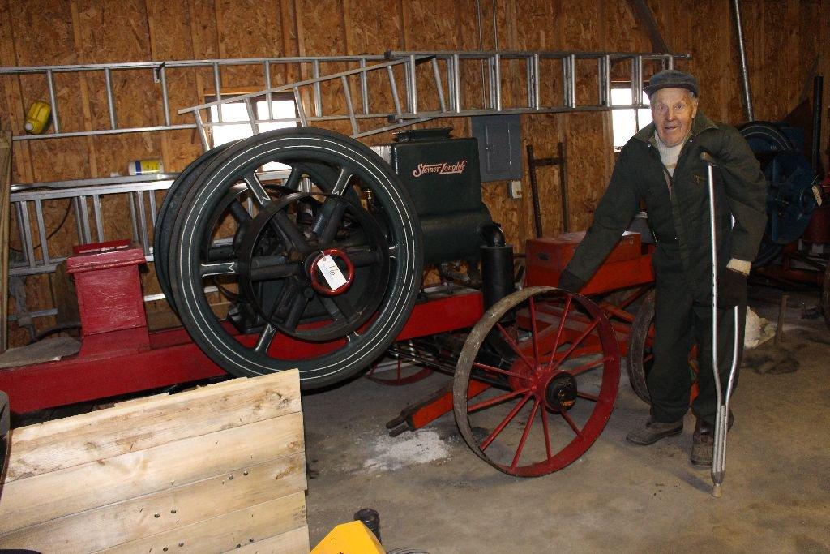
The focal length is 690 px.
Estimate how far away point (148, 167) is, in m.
5.184
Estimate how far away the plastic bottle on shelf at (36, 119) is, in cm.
491.4
